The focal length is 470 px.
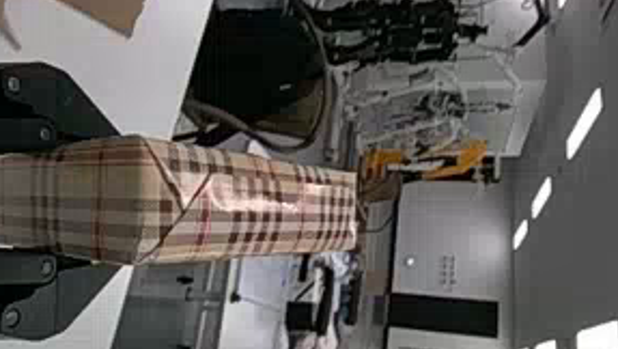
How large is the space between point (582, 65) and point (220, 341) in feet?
19.30

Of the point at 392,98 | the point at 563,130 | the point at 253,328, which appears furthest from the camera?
the point at 563,130

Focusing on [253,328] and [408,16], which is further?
[408,16]

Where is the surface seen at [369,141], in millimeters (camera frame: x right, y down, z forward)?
(727, -397, 5679)

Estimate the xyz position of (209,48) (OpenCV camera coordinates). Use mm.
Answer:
(-297, -376, 1424)

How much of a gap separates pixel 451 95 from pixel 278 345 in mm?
3308

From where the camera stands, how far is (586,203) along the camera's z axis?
17.025 feet

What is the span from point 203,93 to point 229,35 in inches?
7.44

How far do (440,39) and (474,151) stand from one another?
3.49 m

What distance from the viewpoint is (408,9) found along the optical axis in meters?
2.96

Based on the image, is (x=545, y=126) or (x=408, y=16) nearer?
(x=408, y=16)

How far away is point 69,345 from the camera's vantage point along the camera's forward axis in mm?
452

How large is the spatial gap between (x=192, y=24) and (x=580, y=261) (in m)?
5.82

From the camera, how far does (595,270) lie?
474.2 cm

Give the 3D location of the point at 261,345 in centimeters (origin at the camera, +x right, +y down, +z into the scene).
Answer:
(-12.8, 46.2, 123.8)

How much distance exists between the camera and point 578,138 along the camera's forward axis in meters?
5.51

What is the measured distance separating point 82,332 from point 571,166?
642.1cm

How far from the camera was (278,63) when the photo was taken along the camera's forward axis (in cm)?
139.4

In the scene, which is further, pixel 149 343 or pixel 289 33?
pixel 149 343

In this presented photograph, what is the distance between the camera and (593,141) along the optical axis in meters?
5.08

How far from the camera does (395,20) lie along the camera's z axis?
3.04 meters

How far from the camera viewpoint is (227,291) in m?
1.03

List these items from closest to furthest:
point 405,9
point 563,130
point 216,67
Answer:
point 216,67 < point 405,9 < point 563,130
